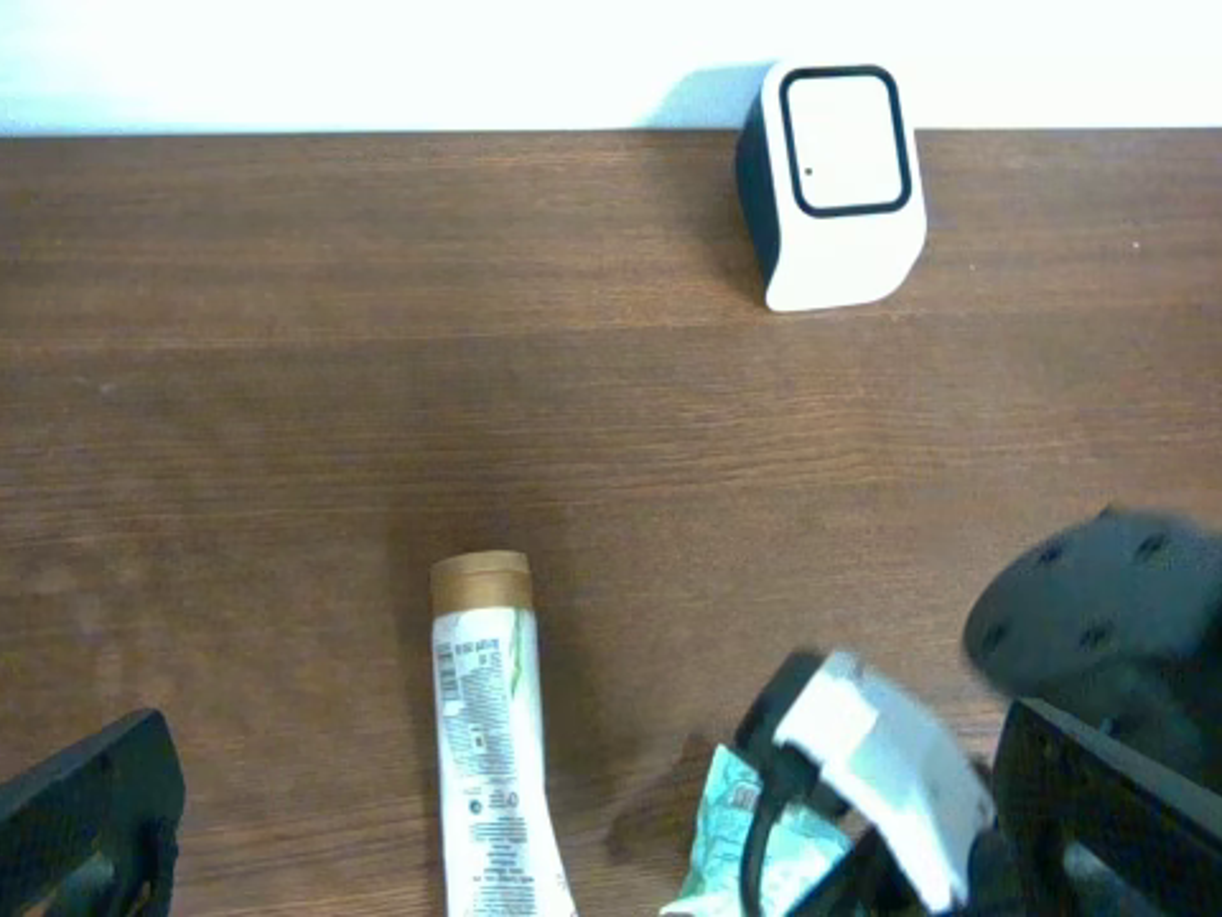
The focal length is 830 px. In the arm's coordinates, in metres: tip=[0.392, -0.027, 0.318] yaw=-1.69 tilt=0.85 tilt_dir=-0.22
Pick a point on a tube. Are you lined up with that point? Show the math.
Tube: at (502, 862)
Spot straight below the gripper: (516, 782)
Offset right in the picture ≈ -0.004 m
Offset up in the picture ≈ -0.032 m
Picture right, in the arm's axes = (cos(yaw), sin(yaw)) = (cos(-1.69), sin(-1.69)) = (-0.119, -0.993)
Picture up, in the arm's axes = (-sin(yaw), cos(yaw)) = (0.993, -0.119)
Move = offset right * picture right + offset up * picture up = -0.004 * (-0.119, -0.993) + (-0.032) * (0.993, -0.119) = (-0.031, 0.008) m
Target = tip + move = (0.392, -0.027) + (-0.031, 0.008) = (0.361, -0.019) m
Length of the move = sqrt((-0.031)^2 + 0.008^2) = 0.032 m
Lined up (within 0.02 m)? 0.032 >= 0.02, so no
